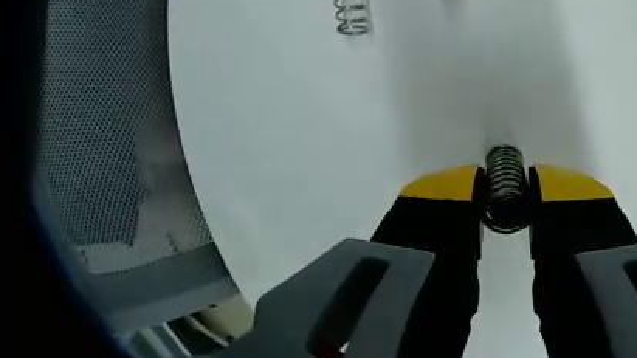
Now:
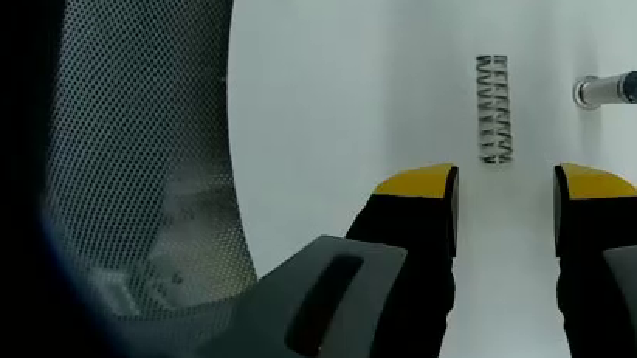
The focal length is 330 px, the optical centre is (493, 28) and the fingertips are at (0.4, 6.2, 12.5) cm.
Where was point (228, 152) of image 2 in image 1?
[175, 119]
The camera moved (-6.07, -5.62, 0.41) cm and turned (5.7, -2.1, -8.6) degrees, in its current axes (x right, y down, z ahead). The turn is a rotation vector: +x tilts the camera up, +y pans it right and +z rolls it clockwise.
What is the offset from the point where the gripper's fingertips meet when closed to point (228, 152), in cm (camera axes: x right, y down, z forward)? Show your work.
In image 1: (175, 119)
Lens distortion: too large to triangulate
Depth by eye ≈ 17.7 cm
Right of the camera ≈ -20.3 cm
Down from the camera ≈ 9.5 cm
From the fingertips = (right, down, depth) - fingertips = (-20.3, 9.5, 17.7) - (0.4, 6.2, 12.5) = (-20.7, 3.3, 5.2) cm
If I closed now, would that point be between the fingertips? no
